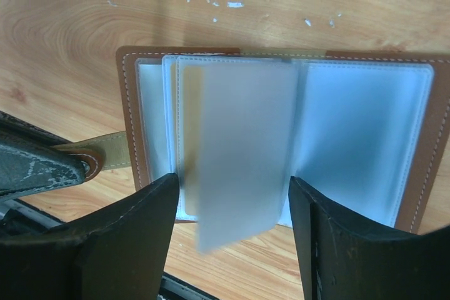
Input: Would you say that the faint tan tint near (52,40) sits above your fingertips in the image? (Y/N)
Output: Y.
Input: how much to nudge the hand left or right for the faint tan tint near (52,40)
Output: 12.7 cm to the left.
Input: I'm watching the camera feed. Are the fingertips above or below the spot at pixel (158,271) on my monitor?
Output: Above.
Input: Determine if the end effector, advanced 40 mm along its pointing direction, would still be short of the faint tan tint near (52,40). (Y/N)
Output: Y.
